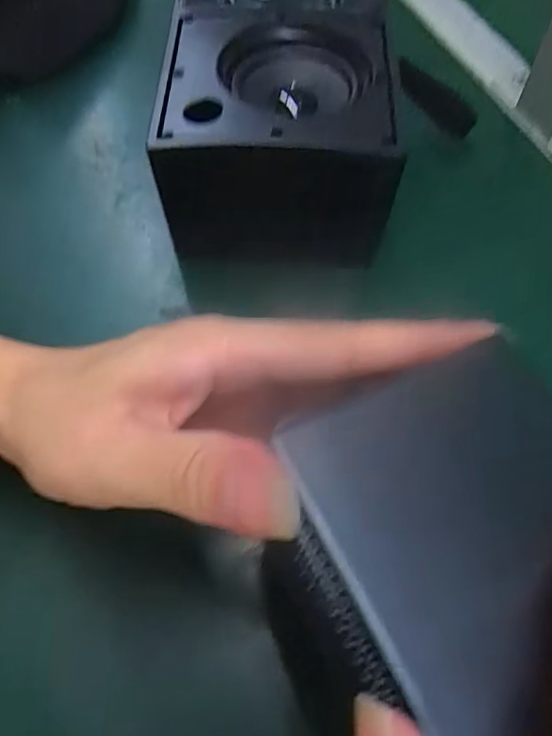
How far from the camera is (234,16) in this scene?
0.304 metres

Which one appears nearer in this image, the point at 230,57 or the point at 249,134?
the point at 249,134

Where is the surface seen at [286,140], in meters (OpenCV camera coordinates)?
(0.005, -0.102, 0.253)

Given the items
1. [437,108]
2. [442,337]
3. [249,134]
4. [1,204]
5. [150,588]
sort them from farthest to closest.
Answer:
[1,204]
[437,108]
[150,588]
[249,134]
[442,337]

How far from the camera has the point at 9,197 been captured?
0.431m

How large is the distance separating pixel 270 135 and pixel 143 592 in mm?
232

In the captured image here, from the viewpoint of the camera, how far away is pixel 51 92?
0.386 meters

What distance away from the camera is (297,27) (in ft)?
0.985

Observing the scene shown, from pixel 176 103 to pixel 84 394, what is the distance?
0.570 ft

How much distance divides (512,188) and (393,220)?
0.081m

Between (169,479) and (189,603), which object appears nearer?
(169,479)

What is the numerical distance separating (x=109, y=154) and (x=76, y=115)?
0.157ft

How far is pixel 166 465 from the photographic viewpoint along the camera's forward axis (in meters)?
0.145

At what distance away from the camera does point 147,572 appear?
28.6 centimetres

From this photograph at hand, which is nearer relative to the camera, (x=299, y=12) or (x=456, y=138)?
(x=299, y=12)

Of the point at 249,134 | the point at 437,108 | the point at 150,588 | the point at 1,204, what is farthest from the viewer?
the point at 1,204

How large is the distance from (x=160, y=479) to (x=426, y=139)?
0.992 feet

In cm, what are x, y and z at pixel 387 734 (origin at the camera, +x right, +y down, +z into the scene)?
(2.2, 7.1, 10.7)

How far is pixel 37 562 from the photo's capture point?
0.898ft

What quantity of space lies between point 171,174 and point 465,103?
0.189 m

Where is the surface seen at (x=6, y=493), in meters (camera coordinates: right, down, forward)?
(-0.128, 0.060, 0.266)

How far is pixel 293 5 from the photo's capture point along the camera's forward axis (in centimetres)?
30.2

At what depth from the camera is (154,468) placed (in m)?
0.145
